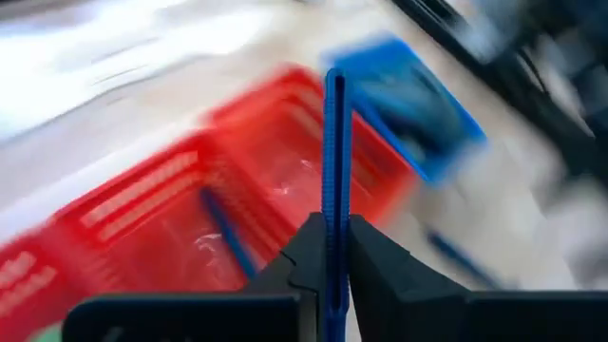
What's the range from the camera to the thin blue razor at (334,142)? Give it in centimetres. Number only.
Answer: 10.4
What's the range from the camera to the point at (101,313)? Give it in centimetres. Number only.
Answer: 3.5
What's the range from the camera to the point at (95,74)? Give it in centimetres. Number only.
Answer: 28.0
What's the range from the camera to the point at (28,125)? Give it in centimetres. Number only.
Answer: 24.4
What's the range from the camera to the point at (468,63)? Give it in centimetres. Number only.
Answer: 46.0
